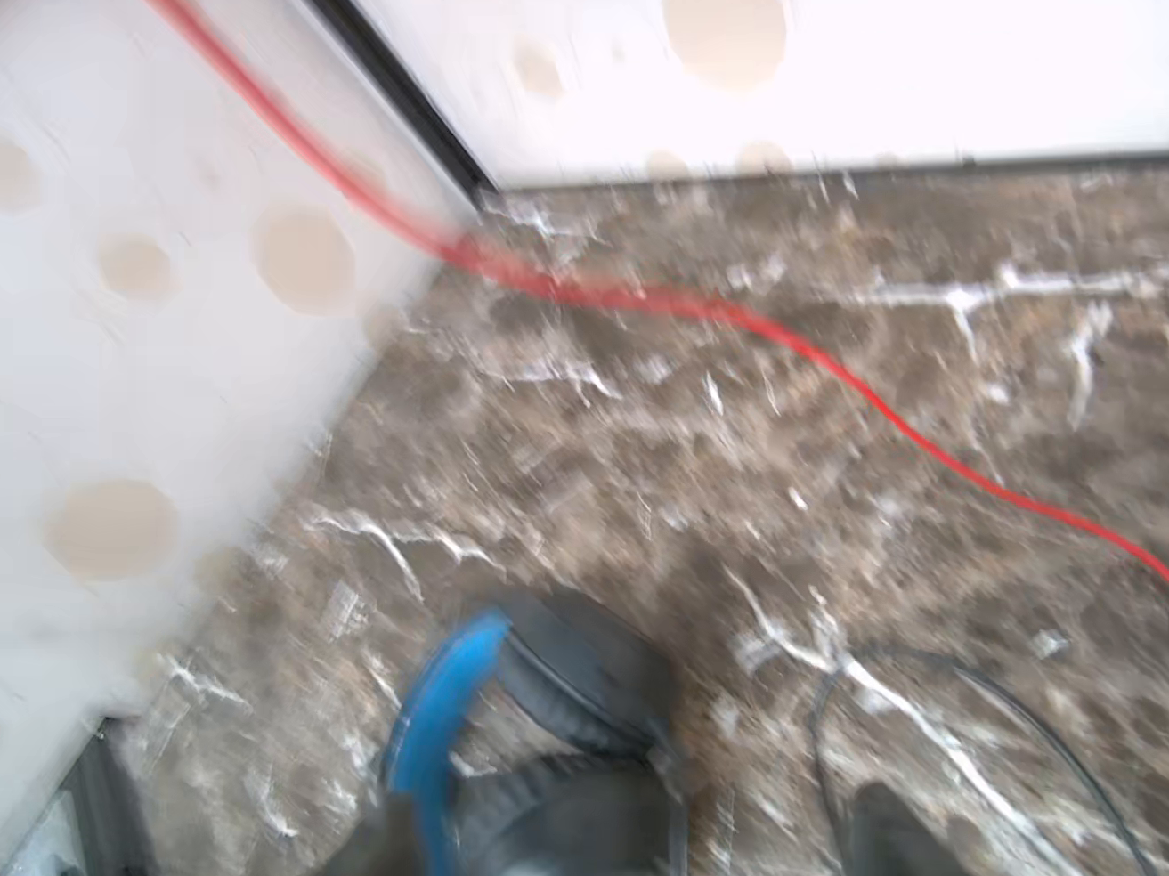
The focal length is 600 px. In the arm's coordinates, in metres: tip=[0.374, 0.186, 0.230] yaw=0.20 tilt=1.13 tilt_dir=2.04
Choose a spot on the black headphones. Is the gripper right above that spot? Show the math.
Black headphones: pixel (553, 782)
Spot straight below the gripper: (879, 869)
Offset right in the image ≈ -0.107 m
Offset up in the image ≈ 0.029 m
Image right, in the arm's axes = (cos(yaw), sin(yaw)) = (cos(0.20), sin(0.20)) = (0.980, 0.199)
Image up, in the arm's axes = (-sin(yaw), cos(yaw)) = (-0.199, 0.980)
Move = offset right · image right + offset up · image up = -0.107 · (0.980, 0.199) + 0.029 · (-0.199, 0.980) = (-0.111, 0.007) m
Goal = tip + move = (0.374, 0.186) + (-0.111, 0.007) = (0.263, 0.193) m
Length of the move = √((-0.111)² + 0.007²) = 0.111 m
Lined up (within 0.02 m)? 0.111 ≥ 0.02, so no
